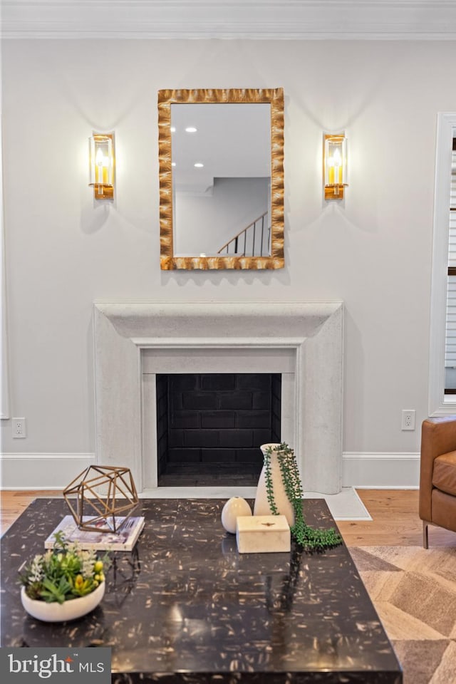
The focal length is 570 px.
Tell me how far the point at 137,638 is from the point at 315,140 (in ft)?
9.33

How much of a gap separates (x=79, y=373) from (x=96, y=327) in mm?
321

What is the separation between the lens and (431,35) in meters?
3.28

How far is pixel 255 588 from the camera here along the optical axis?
1544mm

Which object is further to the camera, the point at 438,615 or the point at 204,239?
the point at 204,239

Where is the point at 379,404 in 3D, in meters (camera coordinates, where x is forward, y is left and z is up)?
(3.48, -0.93, -0.38)

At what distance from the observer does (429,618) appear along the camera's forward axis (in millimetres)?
2104

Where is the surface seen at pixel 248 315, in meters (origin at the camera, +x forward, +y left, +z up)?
(3.37, -0.12, 0.15)

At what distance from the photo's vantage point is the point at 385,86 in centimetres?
332

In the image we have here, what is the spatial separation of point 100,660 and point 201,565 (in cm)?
47

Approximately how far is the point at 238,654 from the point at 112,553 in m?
0.61

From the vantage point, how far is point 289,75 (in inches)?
130

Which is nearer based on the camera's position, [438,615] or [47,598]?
[47,598]

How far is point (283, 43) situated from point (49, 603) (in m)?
3.12

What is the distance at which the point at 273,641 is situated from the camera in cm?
132

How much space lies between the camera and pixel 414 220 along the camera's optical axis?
11.1ft

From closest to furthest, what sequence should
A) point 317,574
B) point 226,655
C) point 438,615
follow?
1. point 226,655
2. point 317,574
3. point 438,615

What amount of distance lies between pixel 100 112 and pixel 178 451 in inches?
86.3

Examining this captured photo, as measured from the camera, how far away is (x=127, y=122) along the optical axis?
3.32 meters

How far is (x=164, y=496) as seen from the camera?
337cm

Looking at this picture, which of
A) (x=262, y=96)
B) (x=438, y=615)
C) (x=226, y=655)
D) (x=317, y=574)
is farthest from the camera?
(x=262, y=96)

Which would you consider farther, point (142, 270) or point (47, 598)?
point (142, 270)

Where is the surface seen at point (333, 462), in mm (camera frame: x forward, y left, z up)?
(3408, -634, -723)
